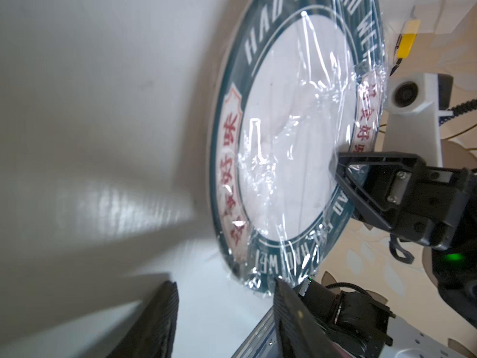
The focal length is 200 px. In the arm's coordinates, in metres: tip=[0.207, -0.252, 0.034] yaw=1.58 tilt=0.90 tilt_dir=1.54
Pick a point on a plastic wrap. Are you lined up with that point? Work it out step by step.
Plastic wrap: at (287, 148)
Where the gripper would land, going straight down: (196, 267)
Gap right in the image ≈ 0.063 m
Gap up in the image ≈ 0.048 m
Image right, in the arm's axes = (cos(yaw), sin(yaw)) = (cos(1.58), sin(1.58)) = (-0.009, 1.000)
Image up, in the arm's axes = (-sin(yaw), cos(yaw)) = (-1.000, -0.009)
Move = gap right · image right + gap up · image up = 0.063 · (-0.009, 1.000) + 0.048 · (-1.000, -0.009) = (-0.049, 0.063) m
New position = tip + move = (0.207, -0.252) + (-0.049, 0.063) = (0.158, -0.189) m
Distance to move = √((-0.049)² + 0.063²) = 0.080 m
Lined up (within 0.02 m)? 0.080 ≥ 0.02, so no
